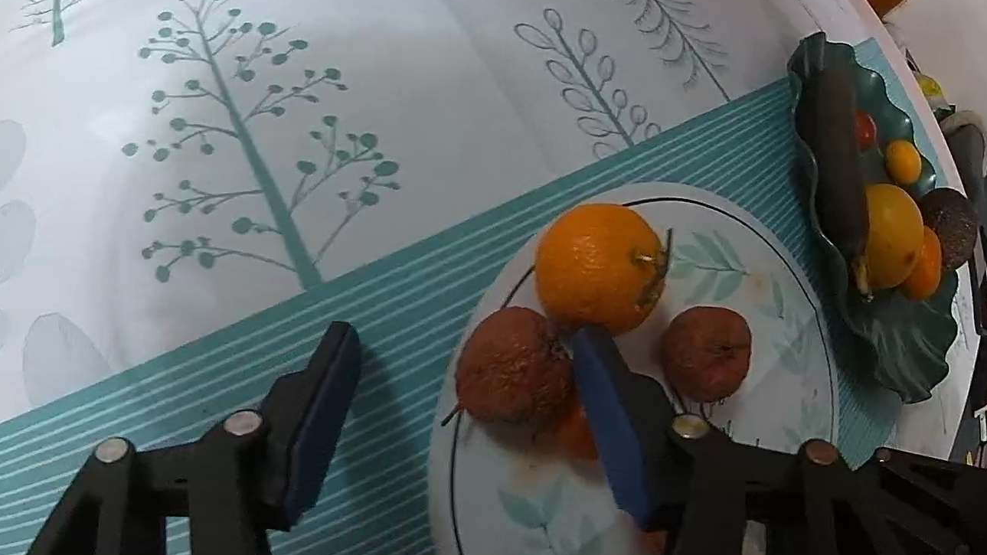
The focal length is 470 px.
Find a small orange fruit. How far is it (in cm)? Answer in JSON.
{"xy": [601, 268], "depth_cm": 11.8}
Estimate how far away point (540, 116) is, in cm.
16.8
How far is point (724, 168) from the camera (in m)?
0.187
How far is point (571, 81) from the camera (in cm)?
17.8
